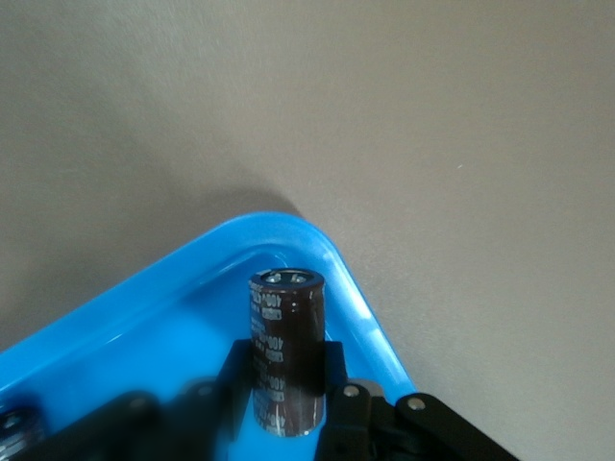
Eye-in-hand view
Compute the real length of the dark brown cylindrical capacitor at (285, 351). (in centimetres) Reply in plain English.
It's 6.2 cm long.
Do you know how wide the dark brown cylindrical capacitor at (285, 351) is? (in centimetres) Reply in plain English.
My estimate is 2.6 cm.
